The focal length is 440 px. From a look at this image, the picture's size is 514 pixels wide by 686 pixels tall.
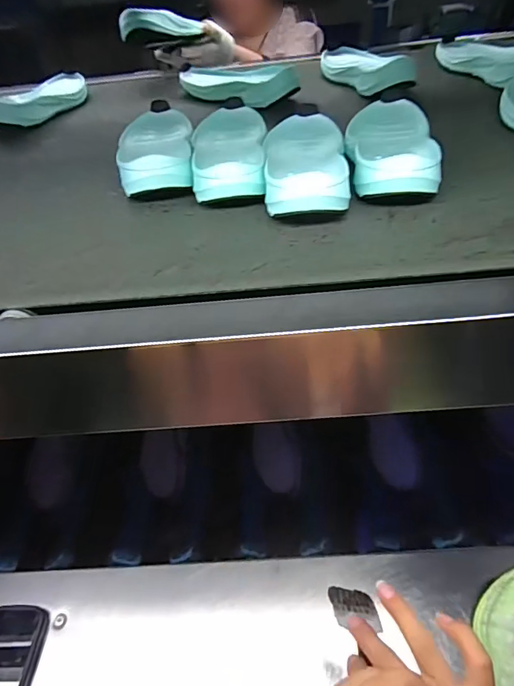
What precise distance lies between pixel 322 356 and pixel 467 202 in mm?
220

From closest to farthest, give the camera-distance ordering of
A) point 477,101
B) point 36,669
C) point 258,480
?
point 36,669, point 477,101, point 258,480

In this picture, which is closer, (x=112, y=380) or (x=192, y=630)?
(x=192, y=630)

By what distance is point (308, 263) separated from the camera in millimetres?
351

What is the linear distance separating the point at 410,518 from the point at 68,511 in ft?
1.774

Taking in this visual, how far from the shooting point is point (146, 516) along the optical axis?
701 mm

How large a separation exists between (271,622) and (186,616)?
0.109 metres

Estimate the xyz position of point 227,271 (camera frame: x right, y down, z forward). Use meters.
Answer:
(-0.024, -0.058, 0.357)

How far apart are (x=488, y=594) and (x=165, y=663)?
1.301ft

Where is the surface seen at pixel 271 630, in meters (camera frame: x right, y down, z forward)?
(0.018, 0.358, 0.550)

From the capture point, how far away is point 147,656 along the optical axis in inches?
21.46

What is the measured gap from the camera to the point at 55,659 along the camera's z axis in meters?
0.538

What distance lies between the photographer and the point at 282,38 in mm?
1167

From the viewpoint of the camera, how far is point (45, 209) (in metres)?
0.460

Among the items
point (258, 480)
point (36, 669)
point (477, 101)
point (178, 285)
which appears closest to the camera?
point (178, 285)

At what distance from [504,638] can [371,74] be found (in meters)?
0.733

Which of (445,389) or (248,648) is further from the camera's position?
(445,389)

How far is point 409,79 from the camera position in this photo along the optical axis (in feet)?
2.046

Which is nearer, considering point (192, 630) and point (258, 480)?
point (192, 630)

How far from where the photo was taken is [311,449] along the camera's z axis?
723 millimetres

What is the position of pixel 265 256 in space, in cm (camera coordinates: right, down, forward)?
(0.7, -7.2, 36.8)

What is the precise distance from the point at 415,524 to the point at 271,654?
10.93 inches

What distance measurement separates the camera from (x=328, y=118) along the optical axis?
517 mm
